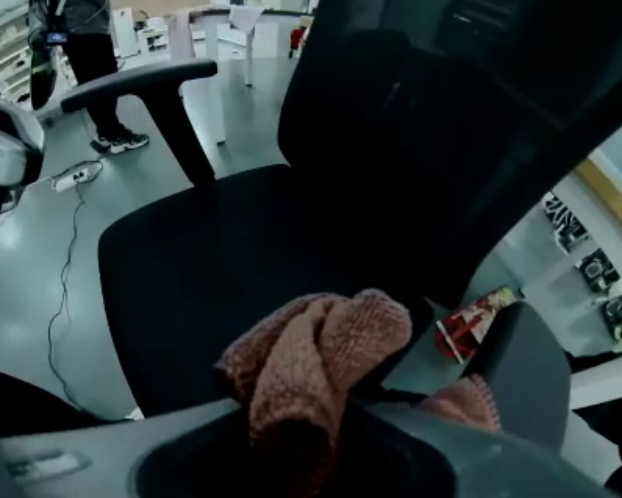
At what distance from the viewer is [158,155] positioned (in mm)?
1293

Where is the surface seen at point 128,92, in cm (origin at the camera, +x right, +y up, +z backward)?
(-26.2, 23.8, -26.8)

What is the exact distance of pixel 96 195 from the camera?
103.2cm

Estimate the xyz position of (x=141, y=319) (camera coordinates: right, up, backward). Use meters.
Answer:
(-0.253, -0.100, -0.297)

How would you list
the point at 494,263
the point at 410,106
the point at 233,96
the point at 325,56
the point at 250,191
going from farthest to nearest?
the point at 233,96 → the point at 494,263 → the point at 250,191 → the point at 325,56 → the point at 410,106

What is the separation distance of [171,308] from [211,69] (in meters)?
0.382

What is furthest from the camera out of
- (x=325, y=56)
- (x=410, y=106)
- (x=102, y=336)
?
(x=102, y=336)

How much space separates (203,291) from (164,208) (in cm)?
19.9

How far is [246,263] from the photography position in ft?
1.241

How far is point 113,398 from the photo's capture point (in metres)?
0.532

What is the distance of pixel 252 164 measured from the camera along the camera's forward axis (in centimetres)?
130.9

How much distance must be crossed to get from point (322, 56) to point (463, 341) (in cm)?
94.1

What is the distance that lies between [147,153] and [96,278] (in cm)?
91.9

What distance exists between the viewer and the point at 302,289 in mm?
367

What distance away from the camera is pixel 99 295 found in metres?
0.724

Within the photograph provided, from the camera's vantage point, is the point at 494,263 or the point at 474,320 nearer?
the point at 474,320

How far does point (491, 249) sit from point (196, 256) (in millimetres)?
426

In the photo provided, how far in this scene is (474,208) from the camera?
0.265m

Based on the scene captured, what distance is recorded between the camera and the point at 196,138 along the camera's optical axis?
1.385ft

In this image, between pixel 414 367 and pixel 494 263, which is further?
pixel 494 263

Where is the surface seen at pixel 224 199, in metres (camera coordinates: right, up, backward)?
(-0.170, 0.101, -0.452)

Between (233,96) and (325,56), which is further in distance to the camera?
(233,96)

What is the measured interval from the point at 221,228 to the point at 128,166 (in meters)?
1.322
